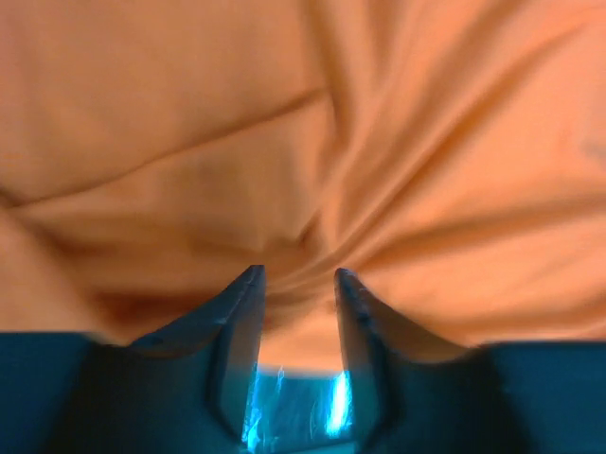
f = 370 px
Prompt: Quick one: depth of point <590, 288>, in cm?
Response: 24.9cm

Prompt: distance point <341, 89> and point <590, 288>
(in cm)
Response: 22.5cm

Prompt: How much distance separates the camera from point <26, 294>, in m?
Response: 0.150m

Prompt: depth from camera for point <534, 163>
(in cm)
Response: 20.1cm

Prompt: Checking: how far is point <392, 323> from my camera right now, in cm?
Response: 9.0cm

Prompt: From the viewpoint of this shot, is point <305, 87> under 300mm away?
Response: Yes

